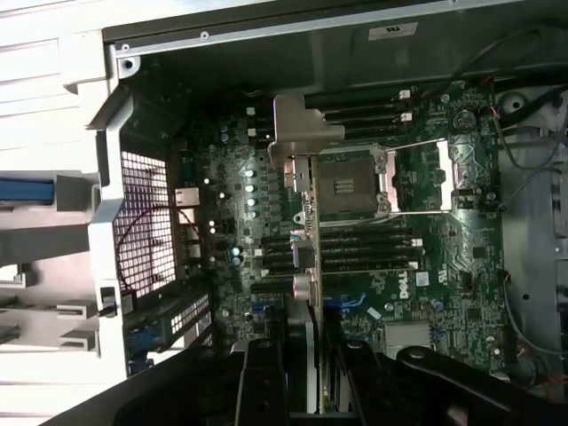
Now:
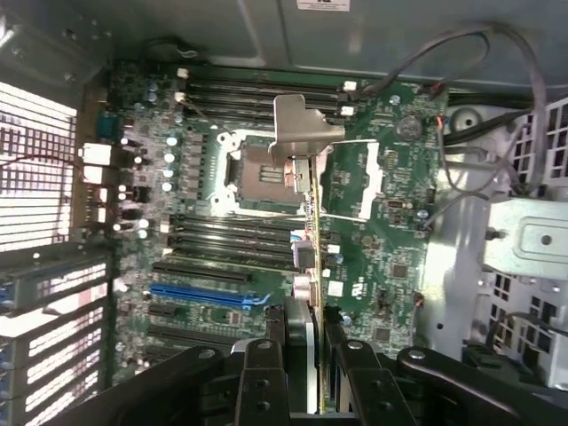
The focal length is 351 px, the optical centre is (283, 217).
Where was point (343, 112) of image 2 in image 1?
[403, 118]
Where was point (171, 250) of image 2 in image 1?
[268, 271]
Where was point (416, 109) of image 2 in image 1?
[466, 103]
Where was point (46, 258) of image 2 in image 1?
[168, 297]
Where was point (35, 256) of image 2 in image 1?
[159, 296]
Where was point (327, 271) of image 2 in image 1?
[415, 264]
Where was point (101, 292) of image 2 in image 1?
[207, 321]
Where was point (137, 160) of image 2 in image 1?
[221, 195]
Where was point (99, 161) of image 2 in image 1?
[190, 203]
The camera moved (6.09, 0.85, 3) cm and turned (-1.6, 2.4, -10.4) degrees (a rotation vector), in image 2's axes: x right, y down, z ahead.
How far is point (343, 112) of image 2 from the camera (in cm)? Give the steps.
In image 1: (403, 118)
Lens distortion: small
With the camera's turn undone = (403, 118) rotated by (1.6, -2.4, 10.4) degrees = (404, 131)
Disparity in x = 404 - 343 = 61 px
Pixels from centre = 404 - 283 = 121 px
Depth = (focal length · move right - pixels from centre · move ahead) / disparity = (351 · 6.09 - 121 · 3) / 61 = (2137.59 - 363) / 61 = 1774.59 / 61 = 29.1 cm
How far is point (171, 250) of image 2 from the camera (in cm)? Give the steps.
In image 1: (268, 271)
Lens distortion: small
With the camera's turn undone = (268, 271) rotated by (1.6, -2.4, 10.4) degrees = (245, 256)
Disparity in x = 245 - 171 = 74 px
Pixels from centre = 245 - 283 = -38 px
Depth = (focal length · move right - pixels from centre · move ahead) / disparity = (351 · 6.09 - (-38) · 3) / 74 = (2137.59 - (-114)) / 74 = 2251.59 / 74 = 30.4 cm
